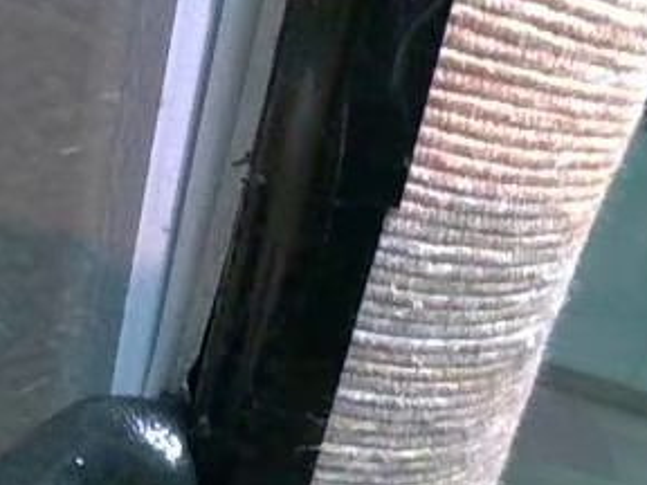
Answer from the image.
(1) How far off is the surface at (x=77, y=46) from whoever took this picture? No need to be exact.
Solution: Measured from the camera, the surface at (x=77, y=46) is 3 in away.
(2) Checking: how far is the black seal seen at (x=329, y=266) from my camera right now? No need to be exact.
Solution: The depth of the black seal seen at (x=329, y=266) is 3 in.
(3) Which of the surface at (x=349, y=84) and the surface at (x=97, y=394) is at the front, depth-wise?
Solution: The nearer to the camera, of the surface at (x=349, y=84) and the surface at (x=97, y=394), is the surface at (x=349, y=84).
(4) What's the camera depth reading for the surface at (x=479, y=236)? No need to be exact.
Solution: Looking through the camera, the surface at (x=479, y=236) is about 3 in away.
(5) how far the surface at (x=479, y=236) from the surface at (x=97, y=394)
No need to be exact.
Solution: Between the surface at (x=479, y=236) and the surface at (x=97, y=394), the distance is 2 in.
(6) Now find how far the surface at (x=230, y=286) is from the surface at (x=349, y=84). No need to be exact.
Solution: The vector from the surface at (x=349, y=84) to the surface at (x=230, y=286) has a length of 1 in.
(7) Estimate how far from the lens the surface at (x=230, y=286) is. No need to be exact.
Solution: The surface at (x=230, y=286) is at a depth of 3 in.
